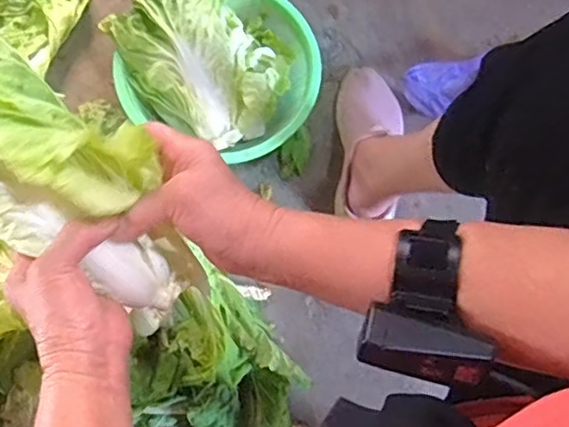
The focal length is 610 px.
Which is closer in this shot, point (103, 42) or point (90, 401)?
point (90, 401)

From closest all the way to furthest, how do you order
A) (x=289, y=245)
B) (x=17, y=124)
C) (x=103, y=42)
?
1. (x=17, y=124)
2. (x=289, y=245)
3. (x=103, y=42)

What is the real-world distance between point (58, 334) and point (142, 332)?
40.2 cm

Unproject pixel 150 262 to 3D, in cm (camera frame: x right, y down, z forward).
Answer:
(-10.0, 3.5, 43.9)

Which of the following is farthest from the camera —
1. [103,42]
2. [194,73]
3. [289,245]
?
[103,42]

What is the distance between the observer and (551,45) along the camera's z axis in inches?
22.24

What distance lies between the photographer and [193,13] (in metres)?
0.817

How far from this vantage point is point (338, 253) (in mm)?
397

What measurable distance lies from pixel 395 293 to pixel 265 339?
45.7cm

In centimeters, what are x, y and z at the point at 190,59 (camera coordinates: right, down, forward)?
(-13.2, -21.0, 81.9)

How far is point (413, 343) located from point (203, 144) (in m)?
0.190

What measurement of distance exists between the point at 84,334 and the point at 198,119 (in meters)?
0.496

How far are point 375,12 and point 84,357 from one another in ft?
2.702

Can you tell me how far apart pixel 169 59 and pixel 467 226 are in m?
0.553

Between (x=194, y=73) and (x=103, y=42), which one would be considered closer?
(x=194, y=73)

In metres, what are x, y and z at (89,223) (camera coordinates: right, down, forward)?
(-0.131, 0.007, 0.394)

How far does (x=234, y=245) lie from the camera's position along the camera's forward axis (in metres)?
0.406

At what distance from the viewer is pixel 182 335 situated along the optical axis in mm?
806

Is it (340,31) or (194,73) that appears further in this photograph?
(340,31)

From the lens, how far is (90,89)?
0.908 meters

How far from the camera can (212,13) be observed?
83.2 cm

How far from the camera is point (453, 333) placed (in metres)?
0.366

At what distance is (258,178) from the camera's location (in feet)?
3.034
